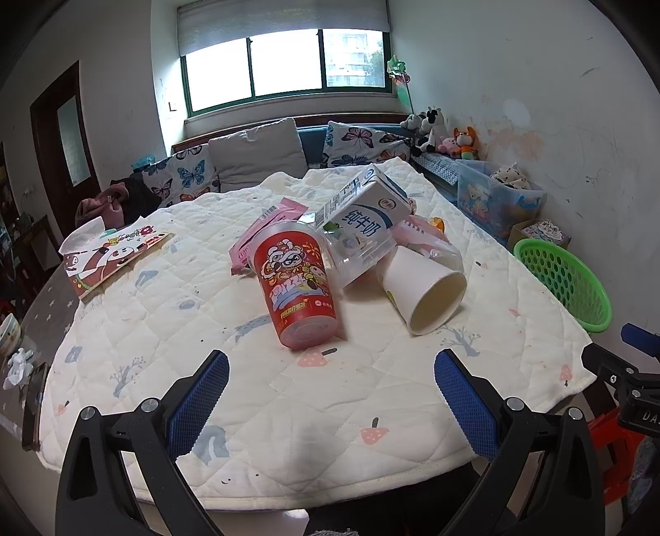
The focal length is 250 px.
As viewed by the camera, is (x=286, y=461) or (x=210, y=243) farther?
(x=210, y=243)

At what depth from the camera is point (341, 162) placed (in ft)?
4.982

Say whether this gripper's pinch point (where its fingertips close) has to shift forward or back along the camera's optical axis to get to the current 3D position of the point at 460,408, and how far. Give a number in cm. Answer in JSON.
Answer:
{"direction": "back", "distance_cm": 5.0}

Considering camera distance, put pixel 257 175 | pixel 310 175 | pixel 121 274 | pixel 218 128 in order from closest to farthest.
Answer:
pixel 121 274 < pixel 310 175 < pixel 257 175 < pixel 218 128

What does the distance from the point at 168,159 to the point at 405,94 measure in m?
1.866

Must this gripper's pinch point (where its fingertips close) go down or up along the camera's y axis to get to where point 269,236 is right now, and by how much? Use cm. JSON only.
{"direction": "up", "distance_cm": 8.1}

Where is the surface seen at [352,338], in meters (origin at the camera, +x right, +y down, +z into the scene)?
(0.024, 0.058, 0.248)

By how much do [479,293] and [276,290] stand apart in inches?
9.62

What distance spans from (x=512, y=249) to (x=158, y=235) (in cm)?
120.0

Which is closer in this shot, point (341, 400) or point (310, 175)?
point (341, 400)

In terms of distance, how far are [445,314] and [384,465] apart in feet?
0.546

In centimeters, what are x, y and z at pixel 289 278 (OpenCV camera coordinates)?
(-3.5, -0.2, 22.7)

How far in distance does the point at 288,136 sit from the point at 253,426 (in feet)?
5.377

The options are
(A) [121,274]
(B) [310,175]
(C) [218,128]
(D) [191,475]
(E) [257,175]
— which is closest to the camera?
(D) [191,475]

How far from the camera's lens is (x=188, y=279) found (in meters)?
0.348

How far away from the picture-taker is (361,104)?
195.3cm

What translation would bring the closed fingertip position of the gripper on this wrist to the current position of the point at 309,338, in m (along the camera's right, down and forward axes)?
(-0.018, 0.019, 0.100)

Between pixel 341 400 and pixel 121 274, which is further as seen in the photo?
pixel 121 274

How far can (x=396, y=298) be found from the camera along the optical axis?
24.7cm

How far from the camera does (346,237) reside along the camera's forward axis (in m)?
0.289

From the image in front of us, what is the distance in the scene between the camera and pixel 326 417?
186 mm

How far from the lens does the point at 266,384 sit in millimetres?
214

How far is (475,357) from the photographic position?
21.3 centimetres

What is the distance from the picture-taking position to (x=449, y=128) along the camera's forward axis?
138.7cm

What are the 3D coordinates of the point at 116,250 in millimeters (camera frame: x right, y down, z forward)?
(-478, -68, 419)

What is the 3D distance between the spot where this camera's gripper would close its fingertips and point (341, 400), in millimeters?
95

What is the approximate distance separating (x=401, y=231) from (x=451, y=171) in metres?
1.272
